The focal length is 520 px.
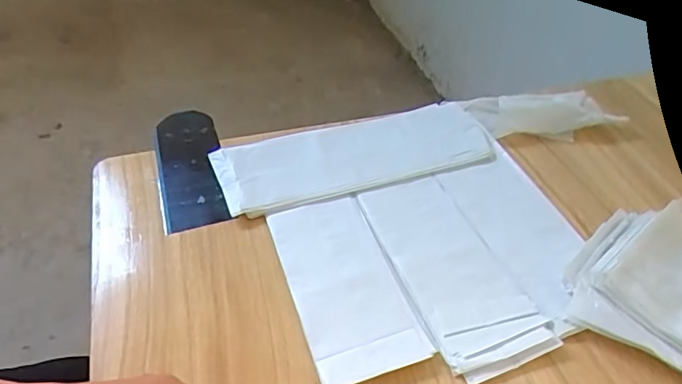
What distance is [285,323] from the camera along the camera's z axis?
37.7 cm

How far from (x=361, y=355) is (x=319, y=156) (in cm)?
20.0

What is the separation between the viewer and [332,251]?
0.427 m

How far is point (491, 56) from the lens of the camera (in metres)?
1.468

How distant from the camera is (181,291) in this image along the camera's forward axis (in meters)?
0.391

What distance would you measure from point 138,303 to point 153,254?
0.046 meters

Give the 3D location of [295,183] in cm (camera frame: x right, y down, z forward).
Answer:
(-4.1, -0.8, 46.6)

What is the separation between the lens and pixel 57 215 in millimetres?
1159

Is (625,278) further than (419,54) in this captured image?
No

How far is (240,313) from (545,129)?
38.2 centimetres

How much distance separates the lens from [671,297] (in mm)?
373

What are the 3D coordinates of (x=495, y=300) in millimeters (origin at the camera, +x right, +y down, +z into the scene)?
(118, 83, 397)

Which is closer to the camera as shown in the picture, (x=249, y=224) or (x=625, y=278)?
(x=625, y=278)

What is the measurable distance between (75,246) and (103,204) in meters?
0.719

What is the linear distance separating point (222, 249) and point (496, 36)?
123.4 centimetres

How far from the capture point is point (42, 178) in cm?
124.3

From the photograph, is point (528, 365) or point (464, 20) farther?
point (464, 20)

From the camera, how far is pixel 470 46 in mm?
1435

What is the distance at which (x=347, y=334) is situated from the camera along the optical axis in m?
0.368

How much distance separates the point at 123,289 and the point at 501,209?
32.4cm

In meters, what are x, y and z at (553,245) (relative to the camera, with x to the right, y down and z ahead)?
(0.180, 0.045, 0.439)

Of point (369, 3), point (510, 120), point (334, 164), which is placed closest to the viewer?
point (334, 164)

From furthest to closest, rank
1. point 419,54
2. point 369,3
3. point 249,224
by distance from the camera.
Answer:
point 369,3 > point 419,54 > point 249,224
